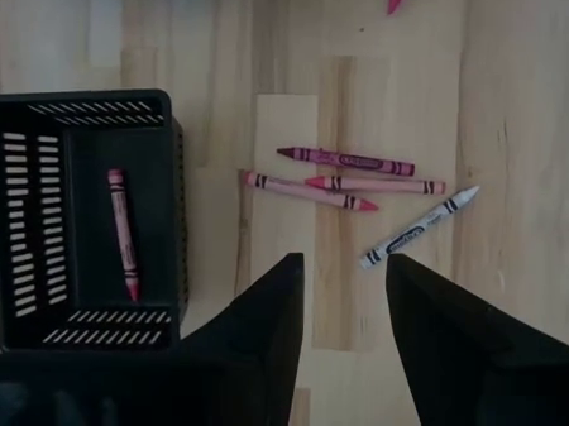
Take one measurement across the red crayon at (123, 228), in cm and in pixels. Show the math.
Real size ≈ 9.2 cm
Edge pixels: (114, 169), (134, 300)
Apparent size = √((134 − 114)² + (300 − 169)²) = 133 px
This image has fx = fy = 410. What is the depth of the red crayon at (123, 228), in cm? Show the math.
Depth = focal length × real size ÷ apparent size = 410 × 9.2 ÷ 133 = 28.4 cm
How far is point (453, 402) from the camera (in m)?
0.07
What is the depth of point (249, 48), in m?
0.28
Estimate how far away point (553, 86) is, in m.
0.26
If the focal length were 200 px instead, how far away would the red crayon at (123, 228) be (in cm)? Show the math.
Depth = focal length × real size ÷ apparent size = 200 × 9.2 ÷ 133 = 13.8 cm
